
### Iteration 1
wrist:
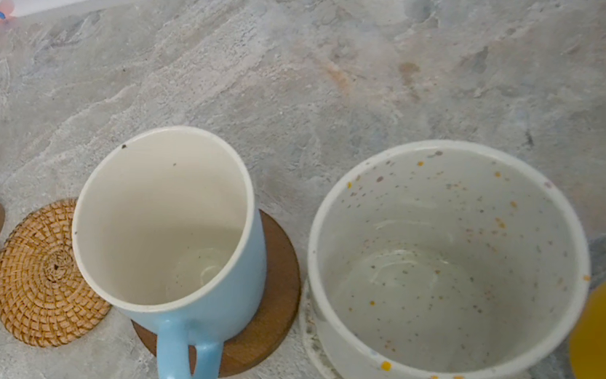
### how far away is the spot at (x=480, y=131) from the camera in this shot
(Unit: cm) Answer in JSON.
{"value_cm": 34.8}

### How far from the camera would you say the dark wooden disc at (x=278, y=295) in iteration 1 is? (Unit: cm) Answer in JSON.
{"value_cm": 29.3}


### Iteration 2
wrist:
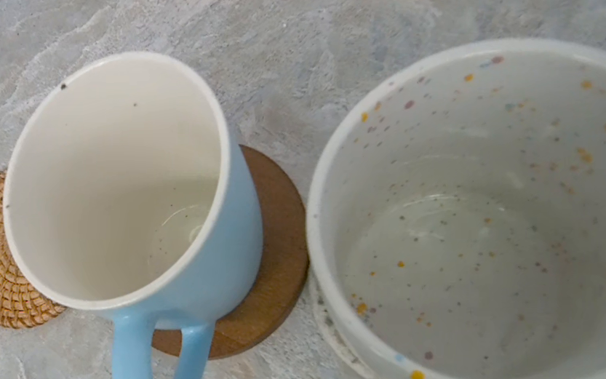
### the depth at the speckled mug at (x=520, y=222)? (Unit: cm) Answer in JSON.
{"value_cm": 23.1}


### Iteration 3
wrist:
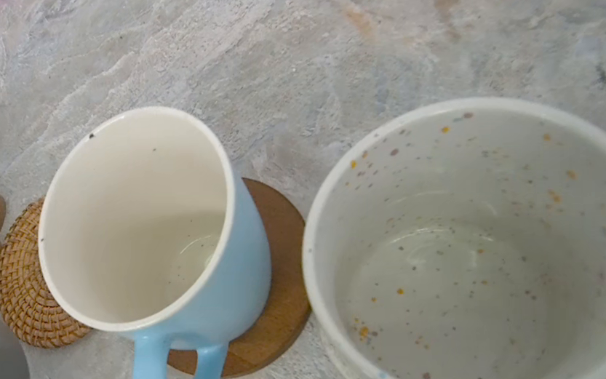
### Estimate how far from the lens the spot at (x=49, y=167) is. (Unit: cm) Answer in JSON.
{"value_cm": 33.7}

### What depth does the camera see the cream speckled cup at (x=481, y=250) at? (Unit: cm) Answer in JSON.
{"value_cm": 25.3}

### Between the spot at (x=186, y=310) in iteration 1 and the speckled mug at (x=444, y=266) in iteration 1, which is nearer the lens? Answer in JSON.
{"value": "spot at (x=186, y=310) in iteration 1"}

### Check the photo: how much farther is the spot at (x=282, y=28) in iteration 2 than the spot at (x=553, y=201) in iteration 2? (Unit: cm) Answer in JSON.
{"value_cm": 9.1}

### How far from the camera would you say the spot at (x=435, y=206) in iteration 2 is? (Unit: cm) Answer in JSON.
{"value_cm": 23.8}

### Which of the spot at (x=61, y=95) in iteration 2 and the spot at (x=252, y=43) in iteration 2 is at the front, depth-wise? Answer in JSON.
{"value": "spot at (x=61, y=95) in iteration 2"}

